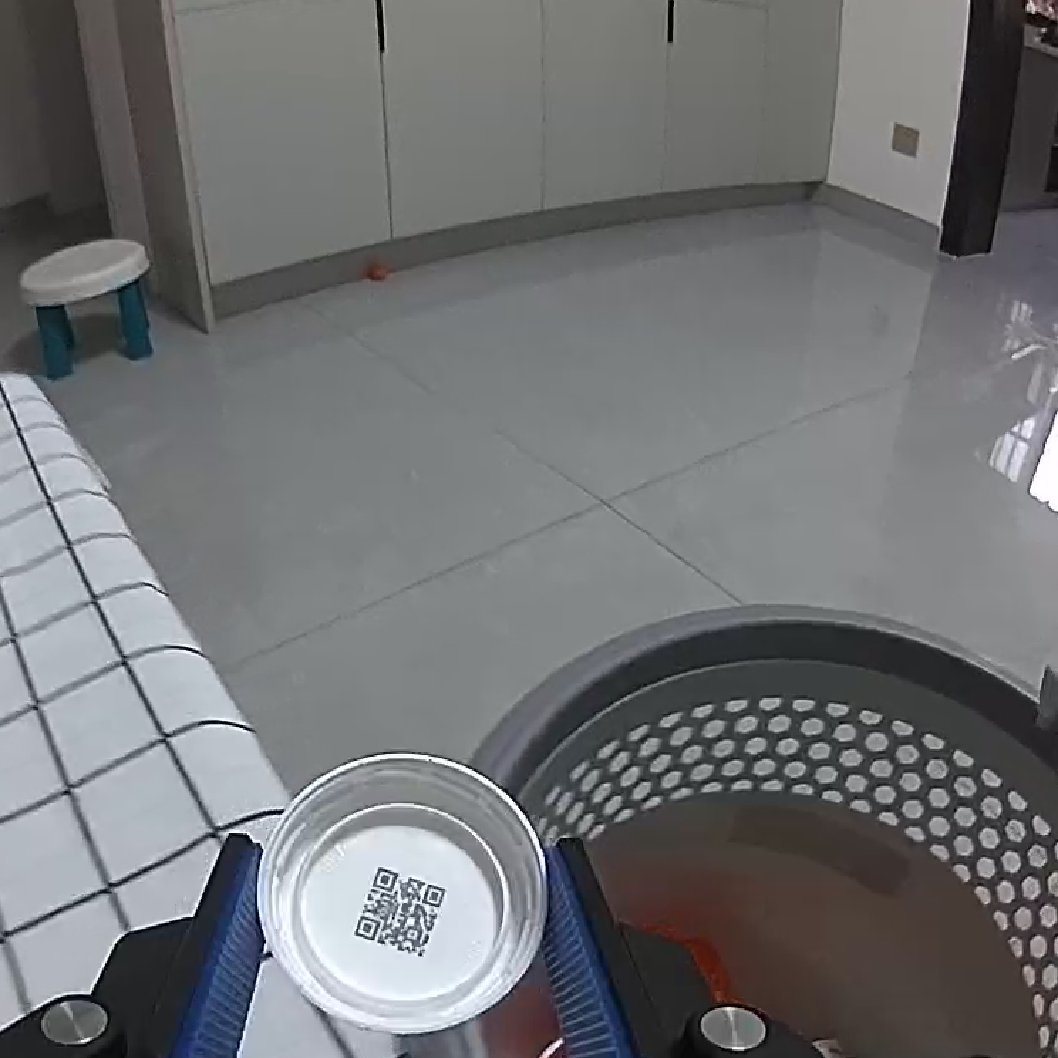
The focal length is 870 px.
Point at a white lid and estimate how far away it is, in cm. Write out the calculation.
Position in the image: (398, 872)
Edges: (401, 755), (401, 1033)
Span in the image = 1033 - 755 = 278 px
Actual span ≈ 4.2 cm
Distance from the camera = focal length · actual span / span in the image = 870 · 4.2 / 278 = 13.1 cm
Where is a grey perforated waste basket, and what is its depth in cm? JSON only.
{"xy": [832, 802], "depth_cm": 33.8}
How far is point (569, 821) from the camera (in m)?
0.31
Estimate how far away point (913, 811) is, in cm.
31.7
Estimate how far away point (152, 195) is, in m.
1.61
